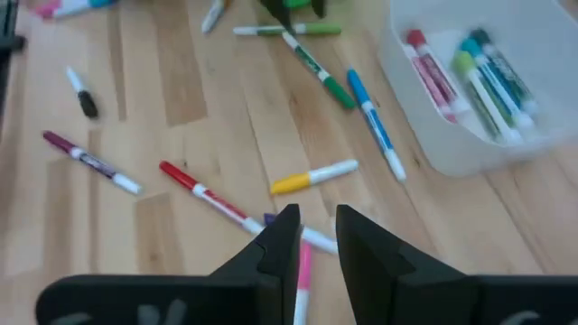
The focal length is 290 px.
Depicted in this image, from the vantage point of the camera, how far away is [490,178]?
0.271m

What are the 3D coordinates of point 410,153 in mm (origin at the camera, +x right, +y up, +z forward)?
(119, 11, 287)

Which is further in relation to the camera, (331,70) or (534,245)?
(331,70)

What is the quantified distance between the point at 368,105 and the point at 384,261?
10.13 inches

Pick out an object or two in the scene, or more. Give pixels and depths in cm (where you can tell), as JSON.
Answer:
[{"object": "red marker", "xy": [203, 196], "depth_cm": 26.7}, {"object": "yellow-capped marker", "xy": [314, 176], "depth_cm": 27.3}, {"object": "pink marker", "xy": [302, 270]}]

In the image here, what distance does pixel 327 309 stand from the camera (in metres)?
0.232

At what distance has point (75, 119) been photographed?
1.066ft

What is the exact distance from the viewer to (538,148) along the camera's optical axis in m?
0.245

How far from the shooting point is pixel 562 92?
0.889 feet

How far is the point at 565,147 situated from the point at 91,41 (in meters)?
0.555

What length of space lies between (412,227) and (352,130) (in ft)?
0.361

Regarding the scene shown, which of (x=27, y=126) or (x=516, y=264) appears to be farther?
(x=27, y=126)

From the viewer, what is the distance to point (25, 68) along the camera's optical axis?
362 mm

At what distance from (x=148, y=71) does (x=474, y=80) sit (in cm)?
36.4

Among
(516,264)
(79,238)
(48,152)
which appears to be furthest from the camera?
(48,152)

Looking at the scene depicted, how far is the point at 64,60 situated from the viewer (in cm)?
36.5

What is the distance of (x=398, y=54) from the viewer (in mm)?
287

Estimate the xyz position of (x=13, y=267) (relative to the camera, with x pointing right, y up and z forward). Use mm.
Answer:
(-246, -93, 258)
